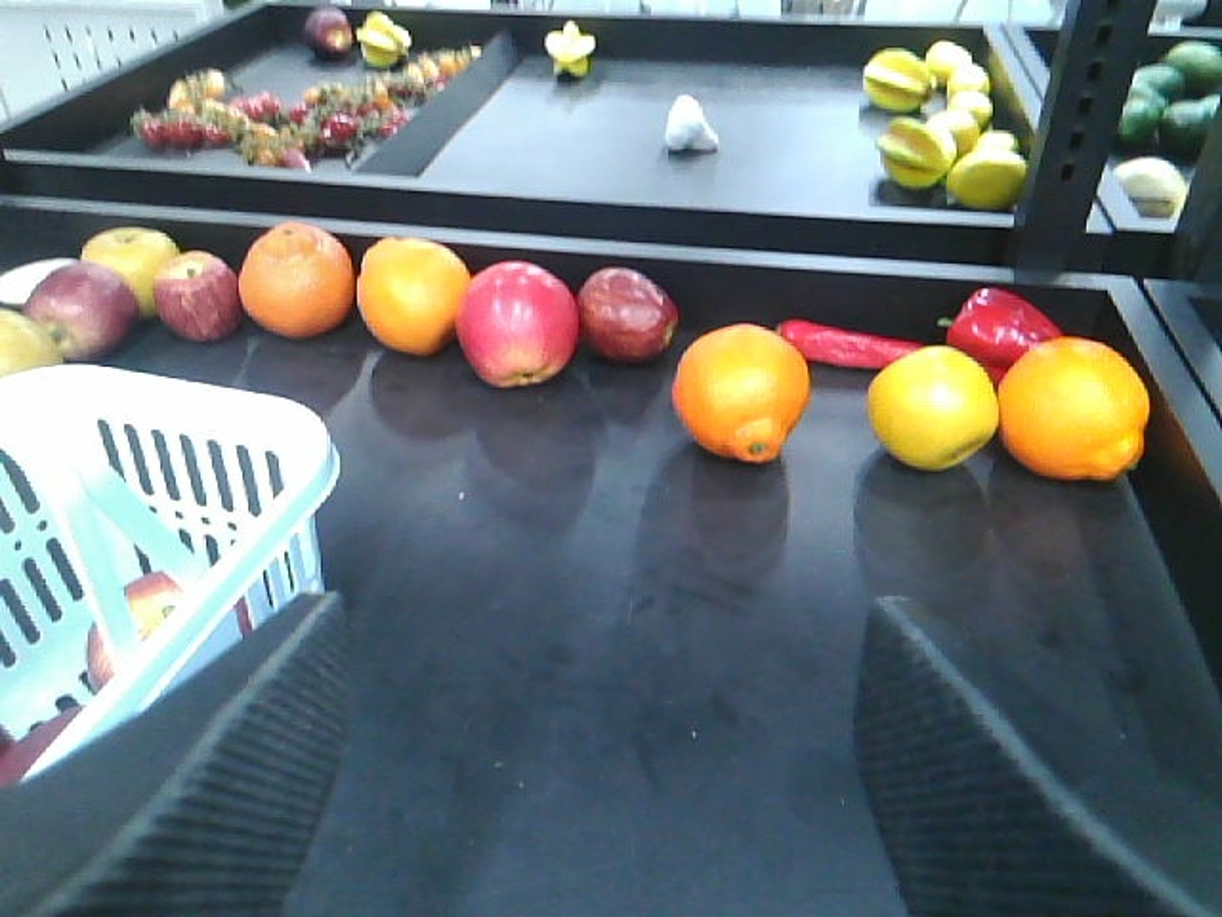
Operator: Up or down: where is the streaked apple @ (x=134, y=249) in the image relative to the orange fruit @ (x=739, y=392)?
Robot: Up
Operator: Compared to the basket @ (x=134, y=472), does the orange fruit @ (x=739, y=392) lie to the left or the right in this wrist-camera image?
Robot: Right
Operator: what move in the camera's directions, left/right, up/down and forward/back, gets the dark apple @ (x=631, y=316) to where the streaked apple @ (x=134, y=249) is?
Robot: Left 0.418 meters, then up 0.065 meters, then forward 0.078 meters
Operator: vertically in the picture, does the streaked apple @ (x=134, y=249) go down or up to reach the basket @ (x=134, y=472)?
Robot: Down
